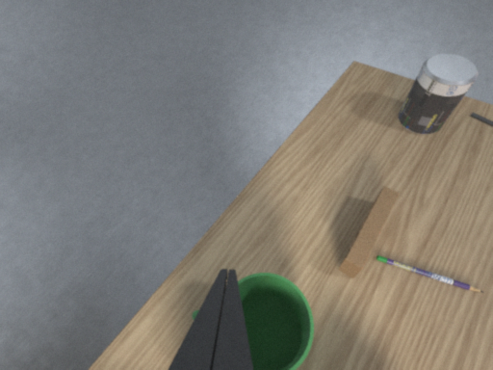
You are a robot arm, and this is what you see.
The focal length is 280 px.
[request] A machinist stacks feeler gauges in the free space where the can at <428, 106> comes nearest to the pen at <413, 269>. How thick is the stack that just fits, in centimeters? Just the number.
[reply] 24
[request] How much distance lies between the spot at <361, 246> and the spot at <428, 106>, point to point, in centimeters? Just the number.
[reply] 26
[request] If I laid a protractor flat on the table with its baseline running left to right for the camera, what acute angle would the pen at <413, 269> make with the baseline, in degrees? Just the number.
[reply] 22
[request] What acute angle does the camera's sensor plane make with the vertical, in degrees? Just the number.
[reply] 57
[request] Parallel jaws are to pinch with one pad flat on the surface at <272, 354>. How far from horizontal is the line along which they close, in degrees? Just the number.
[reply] 90
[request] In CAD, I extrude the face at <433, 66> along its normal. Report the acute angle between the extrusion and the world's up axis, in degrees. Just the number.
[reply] 0
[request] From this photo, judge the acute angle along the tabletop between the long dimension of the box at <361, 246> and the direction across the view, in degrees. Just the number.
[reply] 55
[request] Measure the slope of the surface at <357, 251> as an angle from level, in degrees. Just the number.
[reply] 0
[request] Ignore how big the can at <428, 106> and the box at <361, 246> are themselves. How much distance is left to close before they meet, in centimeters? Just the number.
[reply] 17
